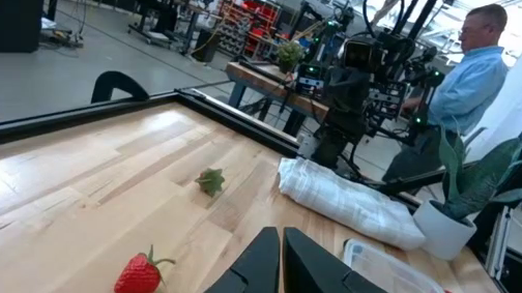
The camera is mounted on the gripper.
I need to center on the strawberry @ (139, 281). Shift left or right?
Left.
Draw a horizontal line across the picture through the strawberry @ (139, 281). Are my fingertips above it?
Yes.
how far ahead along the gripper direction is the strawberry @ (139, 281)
Approx. 13.2 cm.
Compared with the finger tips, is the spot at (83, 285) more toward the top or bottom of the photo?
Bottom.
